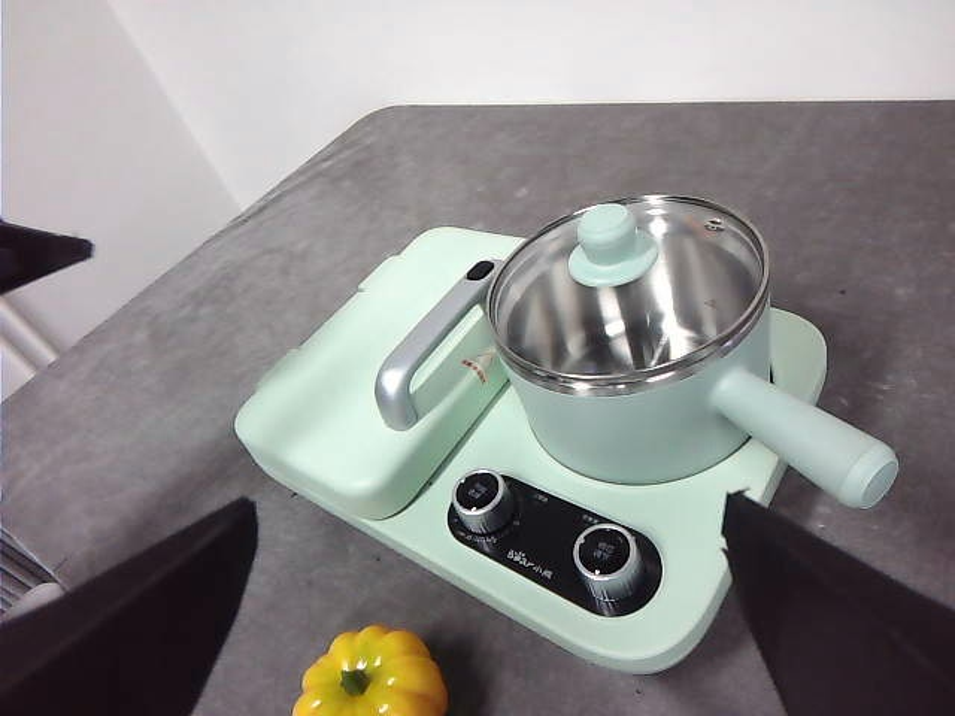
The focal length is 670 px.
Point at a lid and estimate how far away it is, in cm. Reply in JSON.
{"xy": [637, 290], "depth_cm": 37.2}
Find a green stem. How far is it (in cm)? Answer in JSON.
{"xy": [355, 679], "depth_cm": 35.7}
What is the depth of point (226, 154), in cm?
150.8
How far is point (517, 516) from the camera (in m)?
0.392
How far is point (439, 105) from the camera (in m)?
1.029
